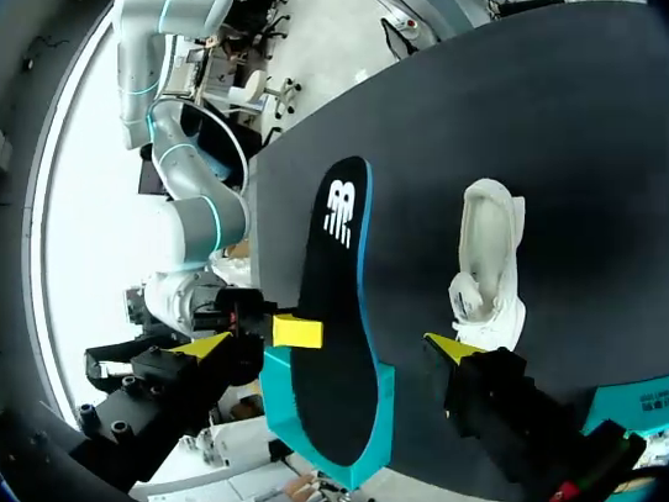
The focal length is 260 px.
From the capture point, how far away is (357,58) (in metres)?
1.520

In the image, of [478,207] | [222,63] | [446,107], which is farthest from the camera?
[222,63]

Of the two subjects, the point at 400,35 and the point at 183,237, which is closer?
the point at 183,237

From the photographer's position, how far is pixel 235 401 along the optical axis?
108.56 inches

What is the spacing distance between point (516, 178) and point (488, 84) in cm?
17.8

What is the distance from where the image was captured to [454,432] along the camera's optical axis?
1.273 ft

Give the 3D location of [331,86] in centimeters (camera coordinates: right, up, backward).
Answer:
(-1.9, 126.4, -173.1)

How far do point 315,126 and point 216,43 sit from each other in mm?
2854

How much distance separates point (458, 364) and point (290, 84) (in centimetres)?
266.1

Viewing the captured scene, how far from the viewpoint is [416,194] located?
0.462 m

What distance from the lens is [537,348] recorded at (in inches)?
11.66

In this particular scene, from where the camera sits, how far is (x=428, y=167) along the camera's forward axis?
0.438 metres

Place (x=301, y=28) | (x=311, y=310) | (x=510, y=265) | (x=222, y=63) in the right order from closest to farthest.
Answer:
(x=311, y=310)
(x=510, y=265)
(x=301, y=28)
(x=222, y=63)

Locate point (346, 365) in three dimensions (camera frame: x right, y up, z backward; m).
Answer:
(0.009, -0.083, -0.176)

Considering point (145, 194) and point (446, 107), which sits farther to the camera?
point (145, 194)

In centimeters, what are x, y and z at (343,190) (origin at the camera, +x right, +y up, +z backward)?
(0.7, 4.8, -20.3)

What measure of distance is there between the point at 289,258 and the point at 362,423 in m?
0.646

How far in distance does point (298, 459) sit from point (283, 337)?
327.9 cm

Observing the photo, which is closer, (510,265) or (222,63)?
(510,265)

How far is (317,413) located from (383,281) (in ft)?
1.200

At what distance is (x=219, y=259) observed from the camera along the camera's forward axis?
274.2 centimetres

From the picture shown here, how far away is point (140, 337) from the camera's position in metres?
1.929

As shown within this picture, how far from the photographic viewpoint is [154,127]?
1.389 feet
